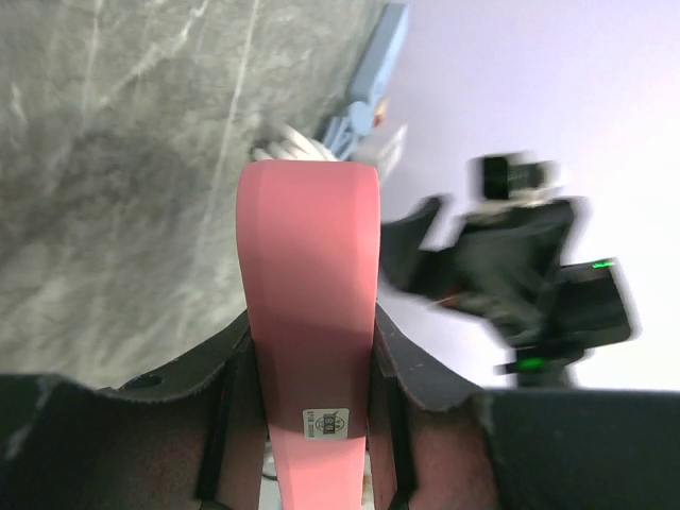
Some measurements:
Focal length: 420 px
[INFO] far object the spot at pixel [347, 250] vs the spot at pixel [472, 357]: spot at pixel [472, 357]
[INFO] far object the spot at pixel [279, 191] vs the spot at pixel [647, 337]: spot at pixel [647, 337]
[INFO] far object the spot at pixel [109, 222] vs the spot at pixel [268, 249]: spot at pixel [109, 222]
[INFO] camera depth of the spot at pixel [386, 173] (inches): 19.2
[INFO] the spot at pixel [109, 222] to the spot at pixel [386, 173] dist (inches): 13.9
